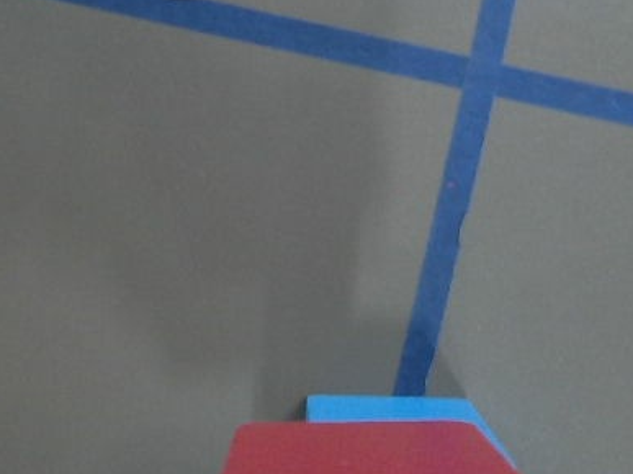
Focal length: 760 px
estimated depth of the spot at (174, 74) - 21.8 centimeters
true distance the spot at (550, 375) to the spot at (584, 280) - 3.1 centimeters
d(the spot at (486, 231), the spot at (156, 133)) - 10.2 centimeters
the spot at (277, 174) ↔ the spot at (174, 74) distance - 4.2 centimeters
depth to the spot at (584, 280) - 23.2 centimeters
